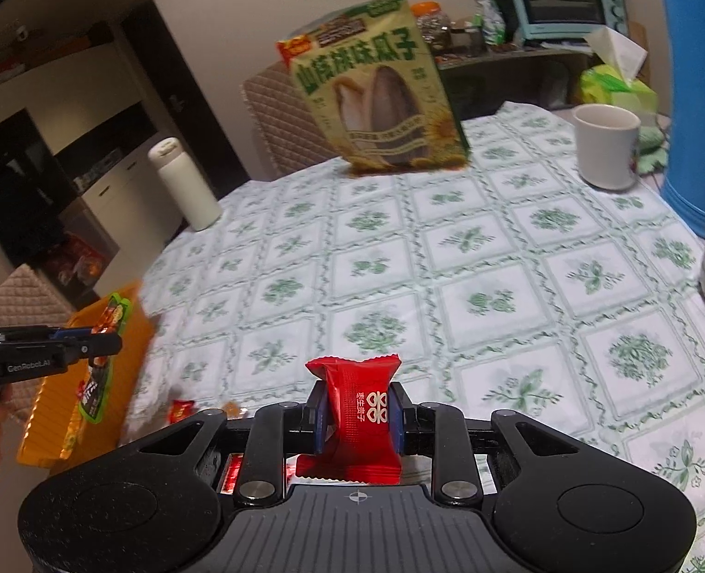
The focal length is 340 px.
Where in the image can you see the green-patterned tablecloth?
(451, 265)

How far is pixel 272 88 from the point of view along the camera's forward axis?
3.311 ft

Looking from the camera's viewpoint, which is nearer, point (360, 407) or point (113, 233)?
point (360, 407)

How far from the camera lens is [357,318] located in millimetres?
308

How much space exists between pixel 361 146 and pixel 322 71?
0.12 meters

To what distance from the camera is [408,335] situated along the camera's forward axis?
275mm

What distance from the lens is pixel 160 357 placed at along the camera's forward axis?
0.38 metres

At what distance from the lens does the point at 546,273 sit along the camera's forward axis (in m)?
0.27

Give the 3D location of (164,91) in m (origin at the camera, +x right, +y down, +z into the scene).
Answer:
(-1.711, -1.806, 2.443)

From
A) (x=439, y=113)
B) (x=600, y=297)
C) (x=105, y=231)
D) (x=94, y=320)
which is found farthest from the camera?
(x=105, y=231)

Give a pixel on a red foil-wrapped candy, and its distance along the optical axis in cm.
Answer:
(359,404), 12.1 cm

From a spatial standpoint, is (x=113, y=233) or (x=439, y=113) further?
(x=113, y=233)

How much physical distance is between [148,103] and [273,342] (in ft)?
10.52

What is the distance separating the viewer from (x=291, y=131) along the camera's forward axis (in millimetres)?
1102

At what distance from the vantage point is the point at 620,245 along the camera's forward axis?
250 millimetres

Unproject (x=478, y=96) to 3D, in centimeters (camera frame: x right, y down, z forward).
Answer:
(45.8, -70.8, 108.0)

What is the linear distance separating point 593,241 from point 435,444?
29.7 cm

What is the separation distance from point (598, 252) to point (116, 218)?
2584mm

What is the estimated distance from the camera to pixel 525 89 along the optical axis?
1.07 meters
